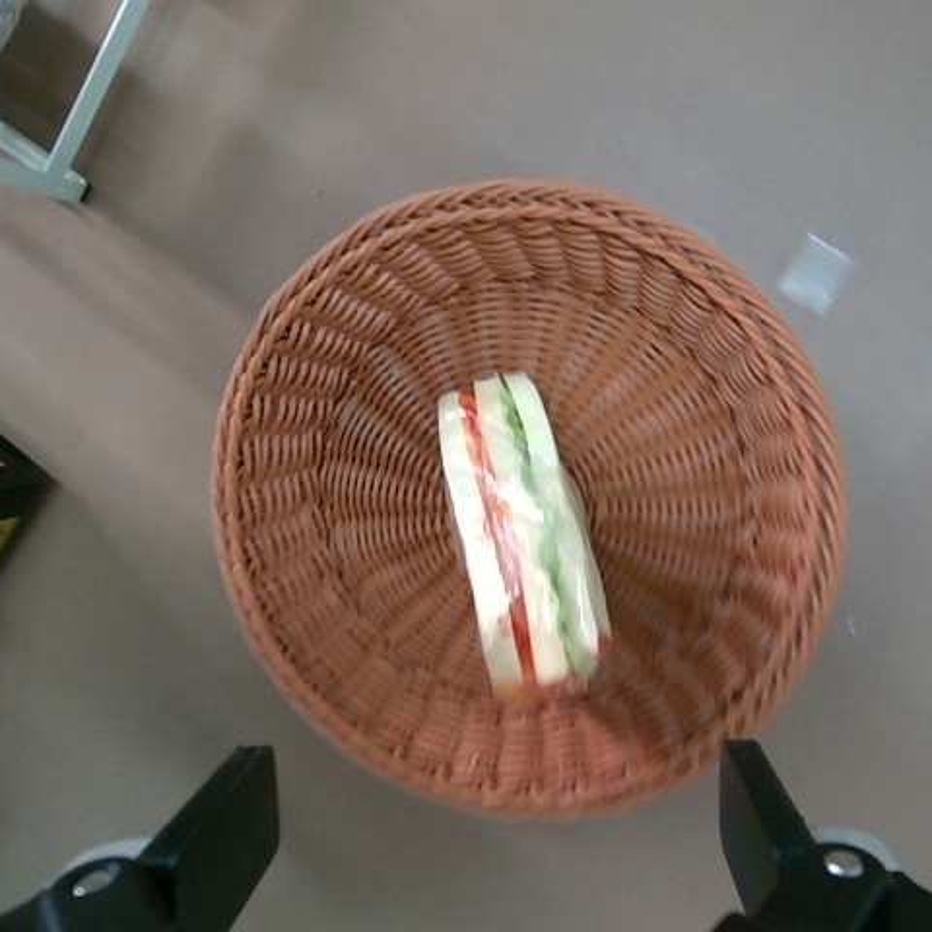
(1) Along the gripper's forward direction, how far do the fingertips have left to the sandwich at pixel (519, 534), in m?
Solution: 0.146 m
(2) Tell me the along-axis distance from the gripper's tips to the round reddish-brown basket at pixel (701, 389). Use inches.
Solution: 8.6 in
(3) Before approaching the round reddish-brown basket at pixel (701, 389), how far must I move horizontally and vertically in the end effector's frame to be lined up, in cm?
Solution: Right: 8.8 cm, up: 6.0 cm
